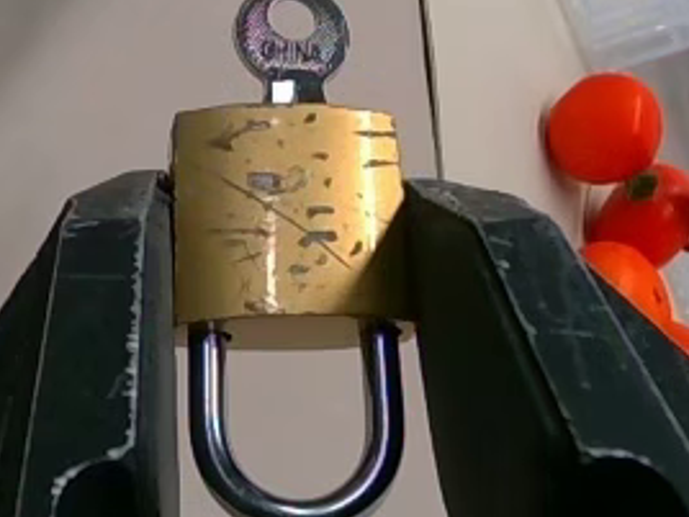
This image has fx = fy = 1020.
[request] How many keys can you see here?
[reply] There is one key.
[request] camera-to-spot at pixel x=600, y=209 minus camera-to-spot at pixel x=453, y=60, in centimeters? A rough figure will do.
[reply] Depth difference is 6 cm.
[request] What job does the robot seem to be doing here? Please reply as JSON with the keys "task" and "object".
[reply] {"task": "gripping or picking up", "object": "padlock"}
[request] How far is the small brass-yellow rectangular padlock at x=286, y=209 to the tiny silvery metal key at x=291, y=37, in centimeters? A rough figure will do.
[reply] That's roughly 3 cm.
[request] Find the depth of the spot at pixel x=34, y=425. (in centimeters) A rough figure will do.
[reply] The camera is 6 cm from the spot at pixel x=34, y=425.
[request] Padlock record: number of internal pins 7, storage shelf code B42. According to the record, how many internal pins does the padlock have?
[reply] 7 pins
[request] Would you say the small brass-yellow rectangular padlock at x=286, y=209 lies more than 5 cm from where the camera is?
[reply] Yes.
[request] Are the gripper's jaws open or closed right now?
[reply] Closed around a padlock
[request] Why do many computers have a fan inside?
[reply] A fan moves air through the computer to keep its parts from overheating.
